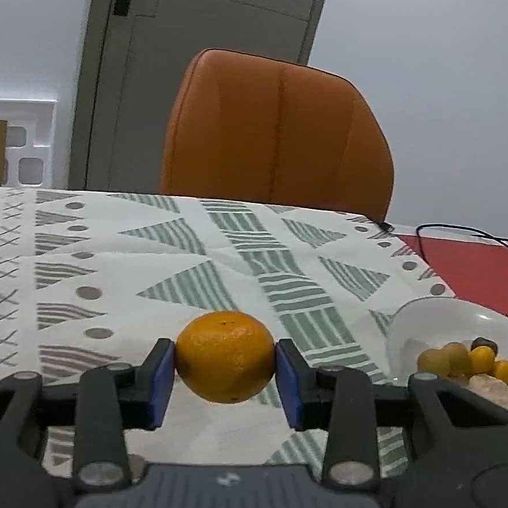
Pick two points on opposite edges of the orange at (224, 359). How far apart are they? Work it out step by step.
Physical span ≈ 3.2 cm
Opposite edges: (224, 311), (224, 402)
Span in the image = 402 − 311 = 91 px
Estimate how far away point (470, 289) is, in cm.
46.0
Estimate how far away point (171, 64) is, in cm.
147.9
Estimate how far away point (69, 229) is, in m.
0.363
